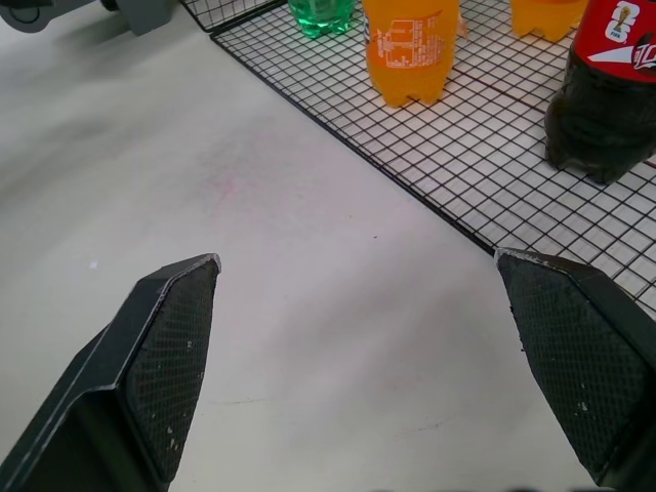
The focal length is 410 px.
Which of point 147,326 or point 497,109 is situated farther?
point 497,109

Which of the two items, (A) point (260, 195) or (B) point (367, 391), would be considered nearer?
(B) point (367, 391)

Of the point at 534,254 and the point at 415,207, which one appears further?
the point at 415,207

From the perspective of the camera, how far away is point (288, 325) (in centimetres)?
19.8

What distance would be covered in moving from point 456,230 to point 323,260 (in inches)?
2.92

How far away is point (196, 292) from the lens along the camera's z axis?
0.282 feet

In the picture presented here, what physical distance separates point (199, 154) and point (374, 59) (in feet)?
0.456

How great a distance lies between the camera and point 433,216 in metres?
0.227

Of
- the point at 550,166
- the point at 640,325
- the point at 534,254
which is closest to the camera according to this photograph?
the point at 640,325

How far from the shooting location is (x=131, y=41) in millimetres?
409

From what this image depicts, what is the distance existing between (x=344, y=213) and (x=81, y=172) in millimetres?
201

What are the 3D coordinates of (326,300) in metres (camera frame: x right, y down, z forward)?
(0.003, 0.028, 0.204)

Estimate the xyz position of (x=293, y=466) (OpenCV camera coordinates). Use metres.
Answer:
(-0.011, 0.088, 0.159)

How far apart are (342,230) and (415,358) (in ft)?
0.277

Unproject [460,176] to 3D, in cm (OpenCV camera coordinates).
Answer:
(8.4, -4.1, 24.4)

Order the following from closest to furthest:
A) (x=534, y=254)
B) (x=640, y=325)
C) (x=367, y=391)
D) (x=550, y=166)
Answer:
1. (x=640, y=325)
2. (x=534, y=254)
3. (x=367, y=391)
4. (x=550, y=166)

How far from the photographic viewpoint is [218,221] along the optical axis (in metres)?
0.250

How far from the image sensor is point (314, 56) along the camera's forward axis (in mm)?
351

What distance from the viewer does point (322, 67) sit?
0.340 metres

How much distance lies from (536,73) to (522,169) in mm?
104

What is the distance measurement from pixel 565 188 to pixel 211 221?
0.683 ft

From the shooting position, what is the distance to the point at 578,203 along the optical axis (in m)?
0.220

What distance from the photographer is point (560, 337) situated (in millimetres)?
76
